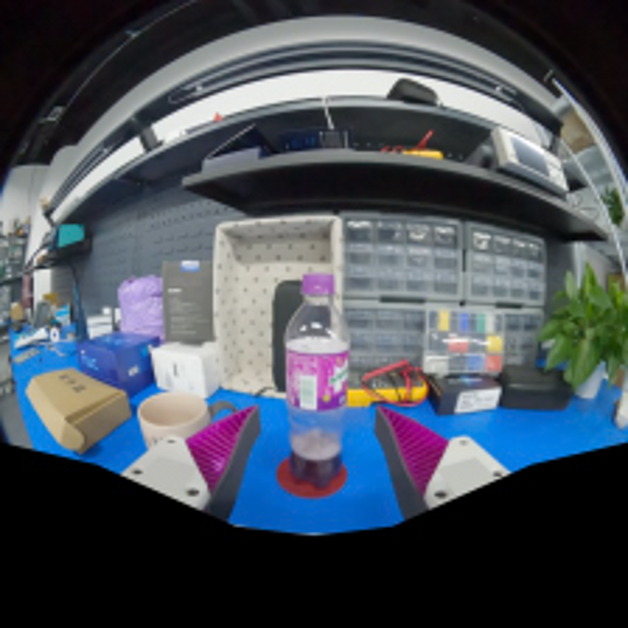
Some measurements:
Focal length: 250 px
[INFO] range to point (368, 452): 30.0 cm
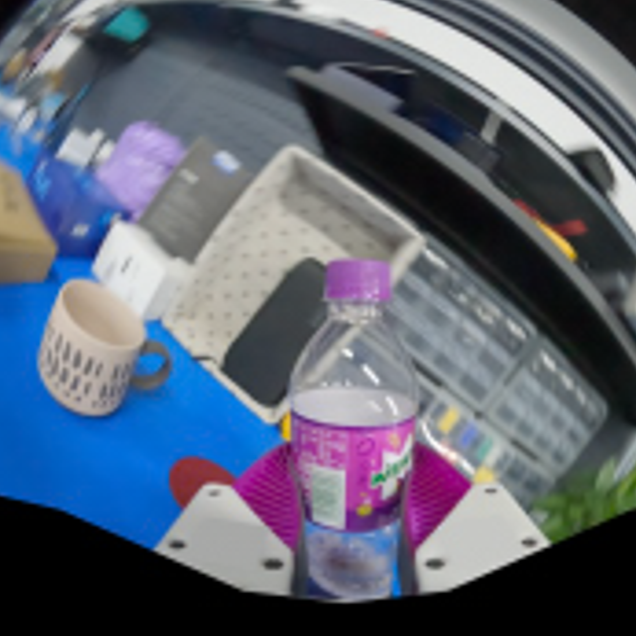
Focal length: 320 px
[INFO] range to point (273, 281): 52.1 cm
